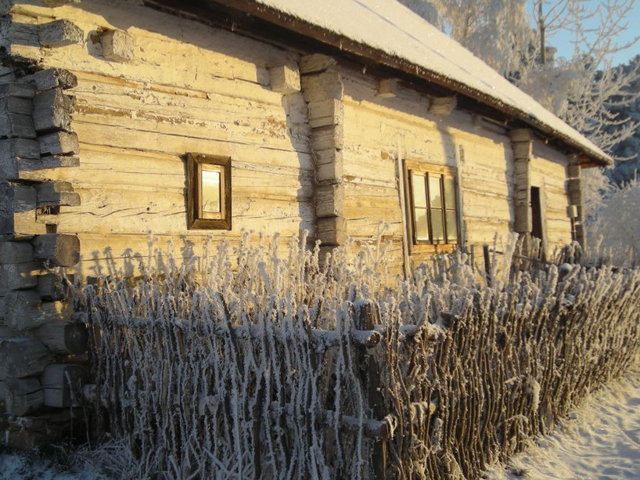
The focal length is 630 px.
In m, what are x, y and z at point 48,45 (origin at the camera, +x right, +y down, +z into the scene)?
(-1.89, -1.35, 4.38)

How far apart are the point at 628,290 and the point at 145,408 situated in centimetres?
510

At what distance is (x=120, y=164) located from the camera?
15.8 ft

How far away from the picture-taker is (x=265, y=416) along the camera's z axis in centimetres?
347

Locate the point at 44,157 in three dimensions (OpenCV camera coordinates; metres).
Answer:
(-1.88, -0.56, 4.31)

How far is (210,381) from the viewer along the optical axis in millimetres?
3744

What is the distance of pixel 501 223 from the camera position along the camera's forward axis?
10.6 m

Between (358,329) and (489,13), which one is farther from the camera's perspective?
(489,13)

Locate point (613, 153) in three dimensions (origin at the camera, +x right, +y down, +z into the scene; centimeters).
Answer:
(1542, -453, 3377)

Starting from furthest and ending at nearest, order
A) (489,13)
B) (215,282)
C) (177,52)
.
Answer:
1. (489,13)
2. (177,52)
3. (215,282)

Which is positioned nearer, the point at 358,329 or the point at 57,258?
the point at 358,329

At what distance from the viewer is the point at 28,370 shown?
4249mm

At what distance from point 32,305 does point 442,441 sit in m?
2.85

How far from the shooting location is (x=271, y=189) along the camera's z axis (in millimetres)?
6047

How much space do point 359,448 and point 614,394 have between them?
428cm

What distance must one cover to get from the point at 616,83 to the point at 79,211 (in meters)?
19.3

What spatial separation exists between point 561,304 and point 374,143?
10.1 feet

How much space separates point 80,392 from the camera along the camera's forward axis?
14.2 feet

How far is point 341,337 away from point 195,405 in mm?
1092

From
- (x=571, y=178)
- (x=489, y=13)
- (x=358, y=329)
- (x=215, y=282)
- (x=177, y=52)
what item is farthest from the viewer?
(x=489, y=13)

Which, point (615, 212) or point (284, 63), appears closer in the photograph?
point (284, 63)

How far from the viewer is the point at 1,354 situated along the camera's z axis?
430 cm

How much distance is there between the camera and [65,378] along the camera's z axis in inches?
169
